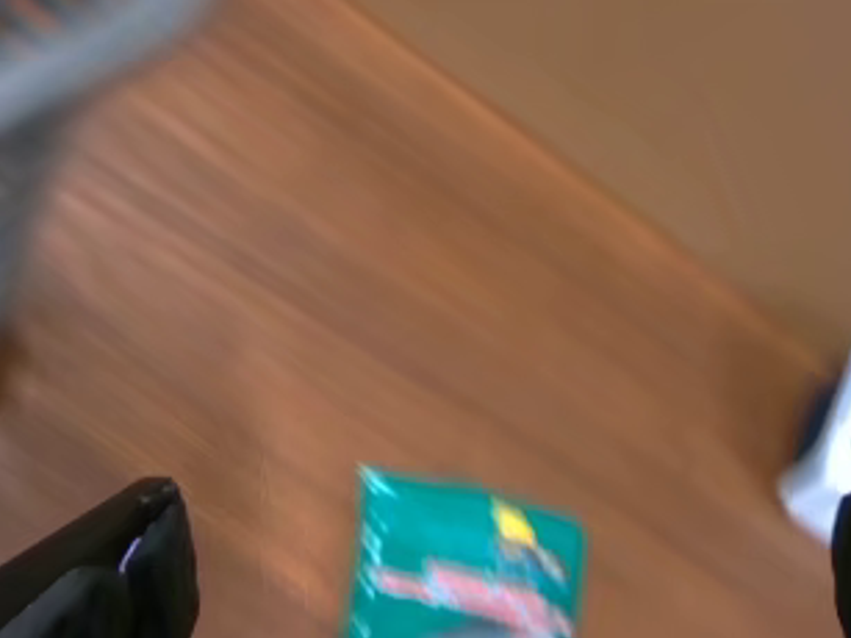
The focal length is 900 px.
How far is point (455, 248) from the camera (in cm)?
62.0
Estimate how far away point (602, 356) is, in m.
0.625
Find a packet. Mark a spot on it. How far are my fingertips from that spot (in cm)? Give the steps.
Where the fingertips would meet: at (520, 525), depth ≈ 9.5 cm
Packet: at (467, 567), depth ≈ 48.8 cm
Ahead = object depth − fingertip depth = 48.8 − 9.5 = 39.3 cm
Right of the fingertips ≈ -3.3 cm
Down from the fingertips ≈ 16.2 cm
Straight-line distance = √(ahead² + right² + down²) = √(39.3² + (-3.3)² + 16.2²) = 42.6 cm
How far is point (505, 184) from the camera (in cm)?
67.4
